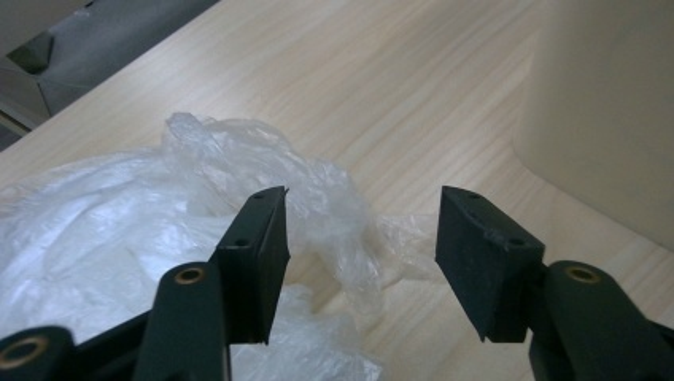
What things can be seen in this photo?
Clear plastic bag, wooden surface, beige object, black gripper fingers
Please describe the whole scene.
A crumpled, see-through plastic bag lies on a light wood-grain surface, partly between two black gripper fingers. A smooth beige object stands at the upper right. Beyond the edge of the surface, a grey area is visible at the upper left.
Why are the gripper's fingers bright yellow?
The gripper's fingers are black, not bright yellow.
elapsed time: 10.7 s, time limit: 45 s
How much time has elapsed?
The elapsed time is 10.7 s.
I need to know which is nearer the camera, pixel <323, 338> or pixel <549, 167>.
pixel <323, 338>
Pixel <336, 229> is it farther from camera than pixel <236, 316>? Answer yes or no.
yes
How far away from the viewer does the plastic bag located at <102, 215> sit?
0.146m
How much distance separates the camera from pixel <107, 240>?
0.139m
